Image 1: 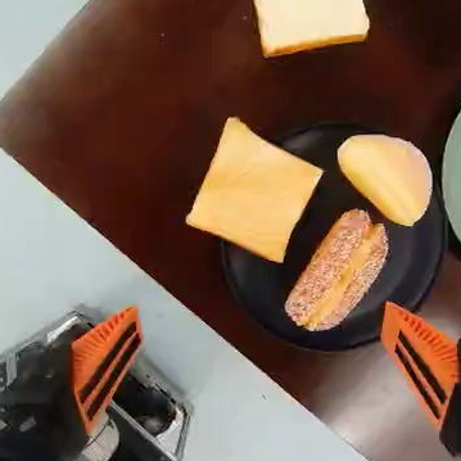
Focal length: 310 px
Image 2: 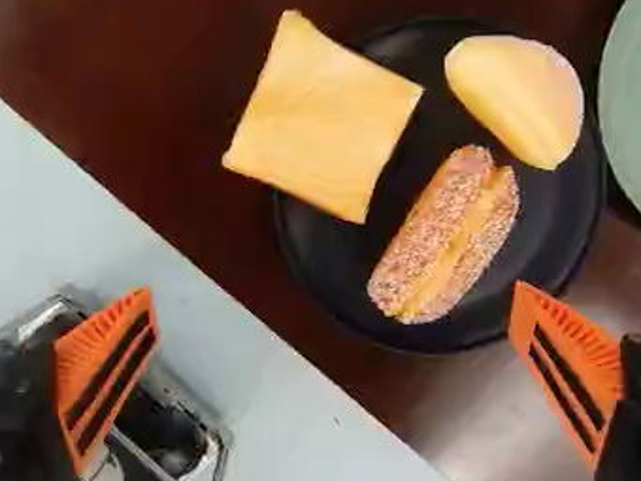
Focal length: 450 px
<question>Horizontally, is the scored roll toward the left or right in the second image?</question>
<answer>right</answer>
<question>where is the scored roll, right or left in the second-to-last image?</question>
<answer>right</answer>
